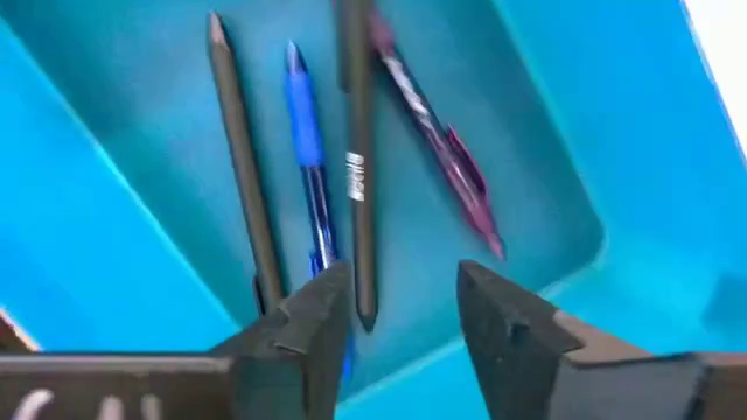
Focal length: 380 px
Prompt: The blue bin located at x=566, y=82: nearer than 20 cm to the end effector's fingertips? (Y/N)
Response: Y.

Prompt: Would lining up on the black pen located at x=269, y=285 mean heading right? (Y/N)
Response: N.

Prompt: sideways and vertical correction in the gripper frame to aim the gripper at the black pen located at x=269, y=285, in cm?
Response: Left: 5.7 cm, down: 3.0 cm.

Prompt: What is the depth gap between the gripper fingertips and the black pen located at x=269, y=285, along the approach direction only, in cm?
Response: Approximately 4.7 cm.

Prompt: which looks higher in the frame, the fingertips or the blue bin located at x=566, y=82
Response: The blue bin located at x=566, y=82.

